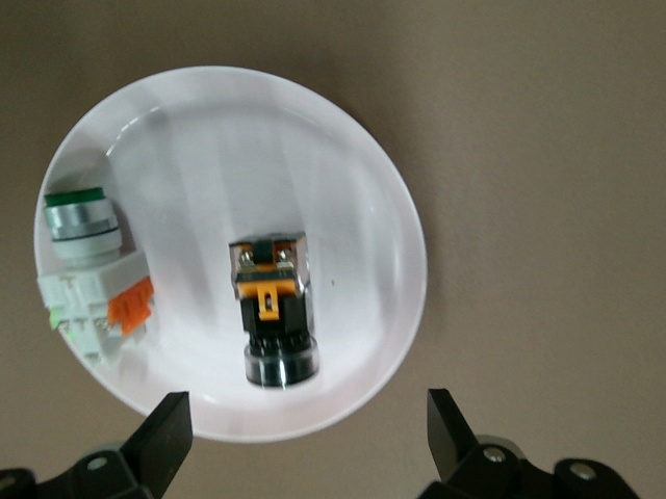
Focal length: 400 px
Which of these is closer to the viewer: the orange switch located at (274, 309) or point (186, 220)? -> The orange switch located at (274, 309) is closer.
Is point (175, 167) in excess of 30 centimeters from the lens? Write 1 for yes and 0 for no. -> 0
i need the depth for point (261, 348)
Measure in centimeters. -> It's about 17.8 centimeters away.
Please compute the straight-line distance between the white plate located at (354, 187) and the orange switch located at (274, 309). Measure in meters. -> roughly 0.067 meters
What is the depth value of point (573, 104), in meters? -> It's about 0.177 meters away.
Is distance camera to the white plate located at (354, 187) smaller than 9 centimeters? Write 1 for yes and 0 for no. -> 0
